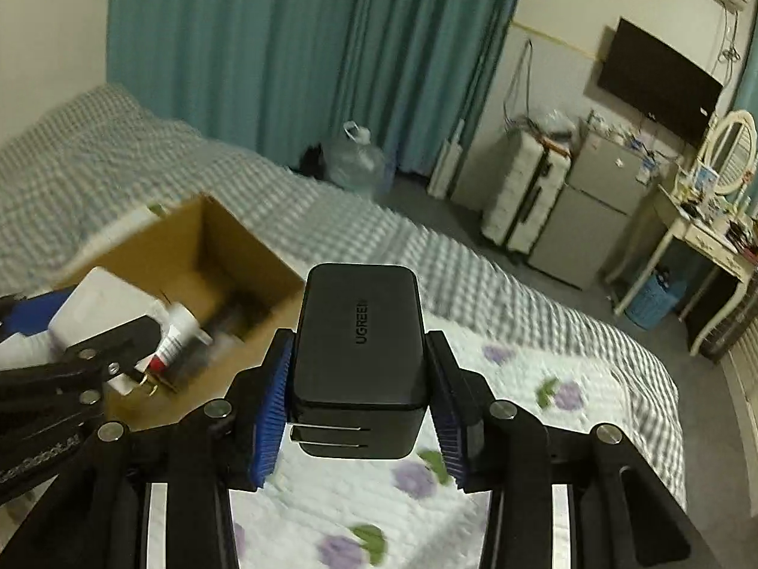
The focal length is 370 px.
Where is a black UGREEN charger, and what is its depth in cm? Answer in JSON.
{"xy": [361, 356], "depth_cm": 9.3}
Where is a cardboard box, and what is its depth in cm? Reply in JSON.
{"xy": [217, 230], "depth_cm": 41.1}
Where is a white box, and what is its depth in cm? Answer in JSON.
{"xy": [103, 305], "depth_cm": 13.7}
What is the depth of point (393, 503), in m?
0.302
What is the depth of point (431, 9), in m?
1.819
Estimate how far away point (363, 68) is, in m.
2.160
